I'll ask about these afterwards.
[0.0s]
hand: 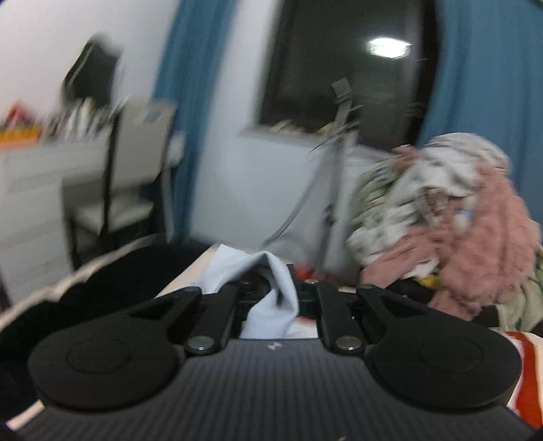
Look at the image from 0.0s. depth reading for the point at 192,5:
1.25 metres
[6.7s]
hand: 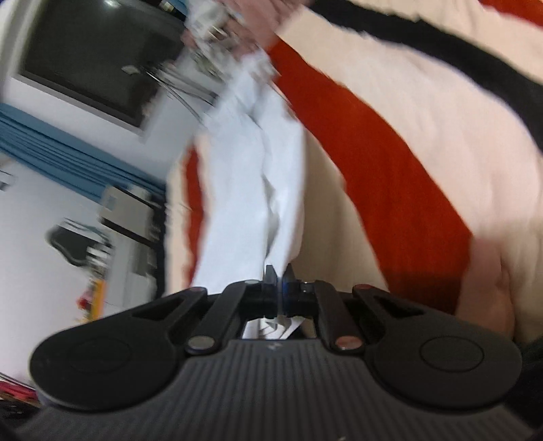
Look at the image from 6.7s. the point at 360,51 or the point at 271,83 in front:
the point at 360,51
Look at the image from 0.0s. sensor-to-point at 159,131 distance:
1.03 metres
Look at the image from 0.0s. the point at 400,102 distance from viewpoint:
1.27 metres
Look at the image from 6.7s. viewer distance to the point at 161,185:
2.05 metres
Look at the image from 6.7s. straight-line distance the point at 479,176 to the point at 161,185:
2.23 metres
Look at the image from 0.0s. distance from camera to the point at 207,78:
1.44 metres
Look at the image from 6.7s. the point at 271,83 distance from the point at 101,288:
1.42 metres
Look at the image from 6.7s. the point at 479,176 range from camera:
0.16 metres
